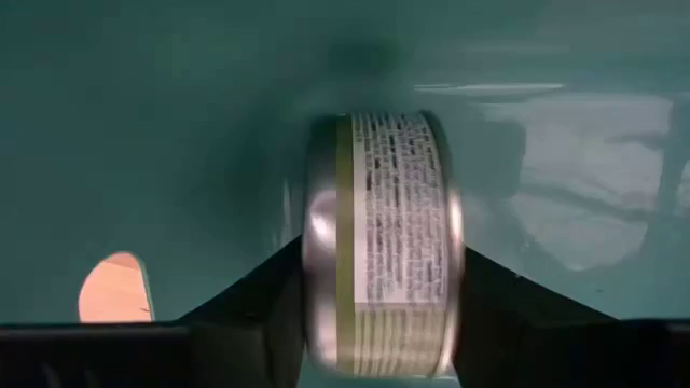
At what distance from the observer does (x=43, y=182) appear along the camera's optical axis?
18.4 centimetres

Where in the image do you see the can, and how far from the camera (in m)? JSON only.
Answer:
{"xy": [376, 243], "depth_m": 0.074}

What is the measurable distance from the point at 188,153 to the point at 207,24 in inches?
2.29

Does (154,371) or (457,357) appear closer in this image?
(154,371)

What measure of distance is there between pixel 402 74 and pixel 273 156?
6.7 centimetres

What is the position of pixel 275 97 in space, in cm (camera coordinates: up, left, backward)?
(4.2, 2.9, -15.3)

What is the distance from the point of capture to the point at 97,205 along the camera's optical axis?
0.184 meters

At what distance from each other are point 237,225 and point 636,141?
17.8 cm

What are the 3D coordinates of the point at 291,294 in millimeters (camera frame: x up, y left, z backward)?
(-21, 11, -75)

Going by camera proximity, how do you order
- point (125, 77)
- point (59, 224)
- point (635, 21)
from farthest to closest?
point (59, 224), point (125, 77), point (635, 21)

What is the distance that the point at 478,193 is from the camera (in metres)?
0.155

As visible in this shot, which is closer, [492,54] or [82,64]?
[492,54]

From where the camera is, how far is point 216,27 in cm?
14.8

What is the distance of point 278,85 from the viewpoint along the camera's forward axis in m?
0.151

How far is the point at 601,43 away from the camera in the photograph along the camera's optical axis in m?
0.137

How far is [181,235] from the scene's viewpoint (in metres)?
0.181

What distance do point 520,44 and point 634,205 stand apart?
83mm

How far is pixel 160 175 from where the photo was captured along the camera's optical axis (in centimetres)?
17.3
